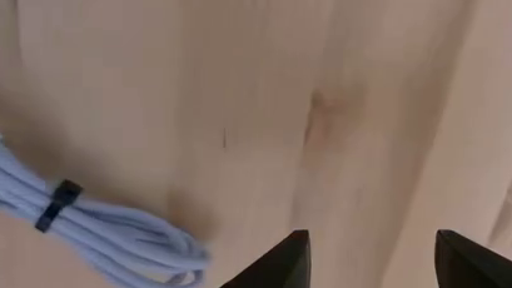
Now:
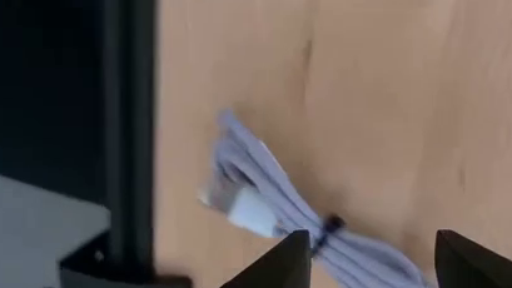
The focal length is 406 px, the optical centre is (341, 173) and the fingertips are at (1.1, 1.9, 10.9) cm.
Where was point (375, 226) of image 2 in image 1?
[129, 190]
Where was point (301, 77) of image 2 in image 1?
[13, 19]
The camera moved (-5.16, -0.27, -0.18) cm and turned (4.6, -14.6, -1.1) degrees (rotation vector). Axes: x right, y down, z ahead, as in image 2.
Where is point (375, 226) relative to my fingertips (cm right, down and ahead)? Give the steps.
Match in image 1: (129, 190)
Lens distortion: small
With the camera's turn undone = (129, 190) rotated by (-4.6, 14.6, 1.1) degrees = (246, 217)
Shift in x = 246 − 375 = -129 px
Pixels from centre = 246 − 341 = -95 px
Depth = (focal length × move right − pixels from centre × move ahead) / shift = (406 × (-5.16) − (-95) × (-0.18)) / (-129) = (-2094.96 − 17.1) / (-129) = -2112.06 / (-129) = 16.4 cm
Right of the camera = (x − centre x) × depth / focal length = (375 − 341) × 16.4 / 406 = 1.4 cm
Down from the camera = (y − centre y) × depth / focal length = (226 − 173) × 16.4 / 406 = 2.1 cm
From the fingertips = (right, down, depth) − fingertips = (1.4, 2.1, 16.4) − (1.1, 1.9, 10.9) = (0.3, 0.2, 5.5) cm
Is that point where the fingertips would close? no
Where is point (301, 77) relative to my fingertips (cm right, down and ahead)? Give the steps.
Match in image 1: (13, 19)
Lens distortion: small
With the camera's turn undone = (13, 19) rotated by (-4.6, 14.6, 1.1) degrees = (165, 70)
Shift in x = 165 − 301 = -136 px
Pixels from centre = 165 − 341 = -176 px
Depth = (focal length × move right − pixels from centre × move ahead) / shift = (406 × (-5.16) − (-176) × (-0.18)) / (-136) = (-2094.96 − 31.68) / (-136) = -2126.64 / (-136) = 15.6 cm
Right of the camera = (x − centre x) × depth / focal length = (301 − 341) × 15.6 / 406 = -1.5 cm
Down from the camera = (y − centre y) × depth / focal length = (77 − 173) × 15.6 / 406 = -3.7 cm
From the fingertips = (right, down, depth) − fingertips = (-1.5, -3.7, 15.6) − (1.1, 1.9, 10.9) = (-2.6, -5.6, 4.7) cm
Is that point where the fingertips would close? no
